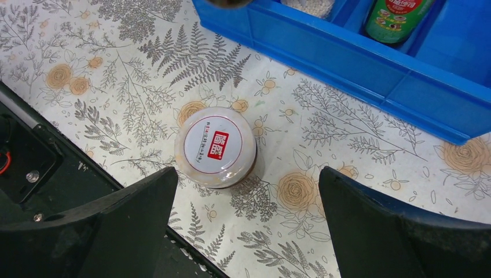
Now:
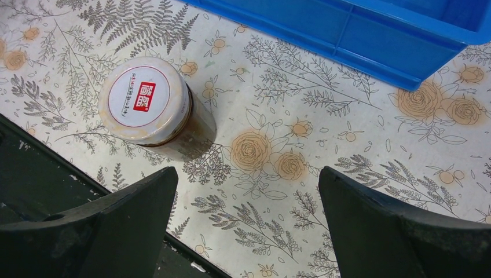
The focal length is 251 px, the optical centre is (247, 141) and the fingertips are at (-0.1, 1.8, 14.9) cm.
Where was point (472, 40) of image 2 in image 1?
out of view
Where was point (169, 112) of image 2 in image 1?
[241, 162]
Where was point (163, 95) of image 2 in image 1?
[235, 145]
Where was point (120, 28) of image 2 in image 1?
[176, 62]
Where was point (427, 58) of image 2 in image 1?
[477, 119]
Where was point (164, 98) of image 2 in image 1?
[236, 148]
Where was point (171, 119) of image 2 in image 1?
[242, 168]
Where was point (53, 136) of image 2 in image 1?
[109, 160]
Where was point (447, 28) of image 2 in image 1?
out of view
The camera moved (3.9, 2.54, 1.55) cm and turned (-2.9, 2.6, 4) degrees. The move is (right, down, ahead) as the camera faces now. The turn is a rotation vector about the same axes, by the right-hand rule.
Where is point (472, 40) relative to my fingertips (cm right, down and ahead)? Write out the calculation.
In image 1: out of view, so can't triangulate
Estimated depth ≈ 16.2 cm
Right of the camera ≈ 14.7 cm
Down from the camera ≈ -6.6 cm
Offset = (right, down, depth) - fingertips = (14.7, -6.6, 16.2) - (-0.1, 1.8, 14.9) = (14.8, -8.4, 1.3) cm
Between the fingers? no
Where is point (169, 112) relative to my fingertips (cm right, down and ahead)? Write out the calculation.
In image 1: (241, 162)
Lens distortion: small
With the camera's turn undone = (241, 162) rotated by (2.9, -2.6, -4) degrees = (231, 150)
Shift in x = 231 - 169 = 62 px
Pixels from centre = 231 - 247 = -16 px
Depth = (focal length · move right - pixels from centre · move ahead) / shift = (251 · 3.9 - (-16) · 1.55) / 62 = (978.9 - (-24.8)) / 62 = 1003.7 / 62 = 16.2 cm
Right of the camera = (x - centre x) · depth / focal length = (169 - 247) · 16.2 / 251 = -5.0 cm
Down from the camera = (y - centre y) · depth / focal length = (112 - 141) · 16.2 / 251 = -1.9 cm
Offset = (right, down, depth) - fingertips = (-5.0, -1.9, 16.2) - (-0.1, 1.8, 14.9) = (-4.9, -3.7, 1.3) cm
Between the fingers? no
